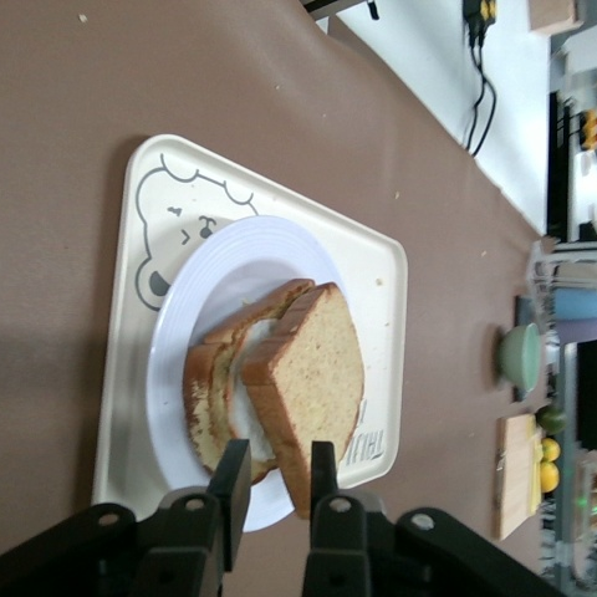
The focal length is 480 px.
What depth does the camera see the slice located at (302, 376) at (cm)? A rough figure will do.
Answer:
30 cm
The plate located at (255, 254) is on the left or the right of the end effector?
Answer:
left
the depth at the plate located at (255, 254) (cm)? A rough figure will do.
Answer:
34 cm
In the wrist-mounted camera's picture, how far above or below the tool's aim does the plate located at (255, 254) appear (cm)? A rough figure will do.
Answer:
8 cm up
